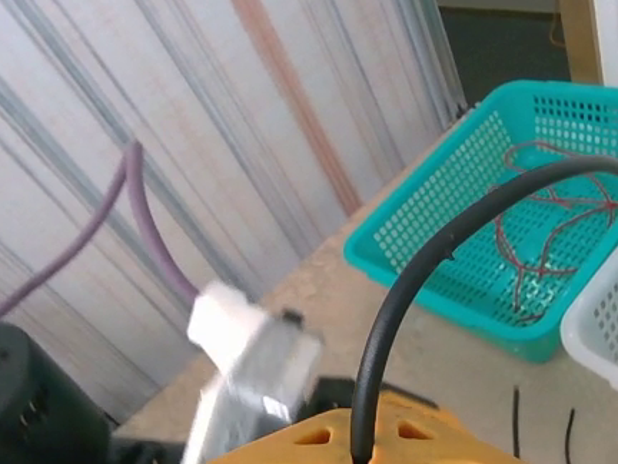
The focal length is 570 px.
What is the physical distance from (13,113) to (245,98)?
0.274 metres

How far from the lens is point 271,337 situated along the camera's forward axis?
196mm

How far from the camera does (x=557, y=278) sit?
59.8 centimetres

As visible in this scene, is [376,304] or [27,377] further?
[376,304]

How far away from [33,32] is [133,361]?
436mm

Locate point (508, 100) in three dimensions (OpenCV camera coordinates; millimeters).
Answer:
(264, -173, 722)

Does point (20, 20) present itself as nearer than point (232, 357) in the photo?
No

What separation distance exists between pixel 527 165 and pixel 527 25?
2.270 metres

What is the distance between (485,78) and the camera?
2.493 meters

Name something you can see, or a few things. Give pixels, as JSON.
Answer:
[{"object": "black cable", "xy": [481, 214]}]

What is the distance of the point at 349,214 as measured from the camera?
93.7 cm

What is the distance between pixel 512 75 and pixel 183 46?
2.061 meters

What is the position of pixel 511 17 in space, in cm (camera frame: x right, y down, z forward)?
(104.1, -110.1, 280.1)

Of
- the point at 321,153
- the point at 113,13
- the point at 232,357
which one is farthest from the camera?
the point at 321,153

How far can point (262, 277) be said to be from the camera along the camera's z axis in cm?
88.0

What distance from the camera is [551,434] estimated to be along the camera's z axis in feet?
1.605

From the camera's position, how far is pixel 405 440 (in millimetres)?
78

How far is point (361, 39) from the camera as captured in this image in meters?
0.837
